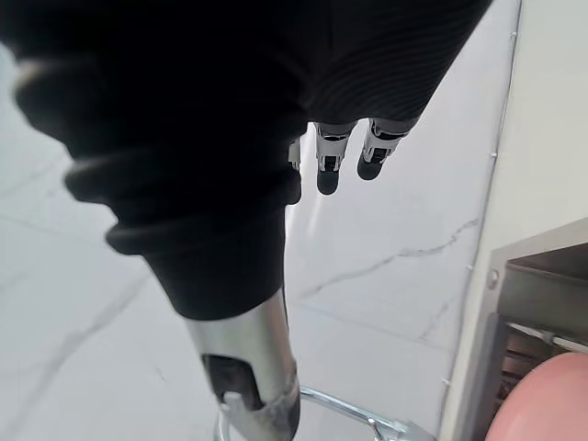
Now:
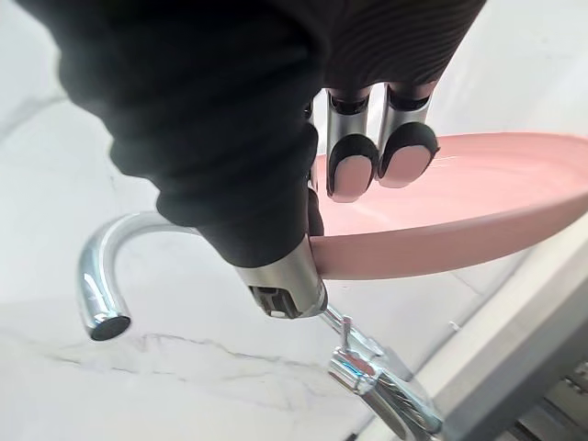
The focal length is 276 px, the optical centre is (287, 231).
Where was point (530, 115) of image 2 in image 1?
[422, 196]
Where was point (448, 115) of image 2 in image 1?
[375, 212]
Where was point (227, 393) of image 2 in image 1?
out of view
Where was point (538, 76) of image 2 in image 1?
[417, 171]
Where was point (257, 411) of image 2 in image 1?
out of view
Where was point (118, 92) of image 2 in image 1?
on the gripper
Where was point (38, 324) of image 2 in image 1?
out of view
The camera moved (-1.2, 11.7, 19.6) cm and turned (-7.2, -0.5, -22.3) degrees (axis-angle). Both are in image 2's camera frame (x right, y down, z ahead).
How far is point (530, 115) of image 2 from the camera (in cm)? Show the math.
In image 1: (422, 196)
Lens distortion: small
With the camera's turn undone = (422, 196) rotated by (7.2, 0.5, 22.3) degrees = (437, 217)
Shift in y = 217 − 115 = 102 px
Pixels from centre = 217 − 231 = -14 px
Depth = (focal length × move down − pixels from centre × move ahead) ÷ shift = (276 × 11.7 − (-14) × 19.6) ÷ 102 = (3229.2 − (-274.4)) ÷ 102 = 3503.6 ÷ 102 = 34.3 cm
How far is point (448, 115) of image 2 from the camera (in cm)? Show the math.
In image 1: (375, 212)
Lens distortion: small
With the camera's turn undone = (375, 212) rotated by (7.2, 0.5, 22.3) degrees = (386, 213)
Shift in y = 213 − 115 = 98 px
Pixels from centre = 213 − 231 = -18 px
Depth = (focal length × move down − pixels from centre × move ahead) ÷ shift = (276 × 11.7 − (-18) × 19.6) ÷ 98 = (3229.2 − (-352.8)) ÷ 98 = 3582 ÷ 98 = 36.6 cm
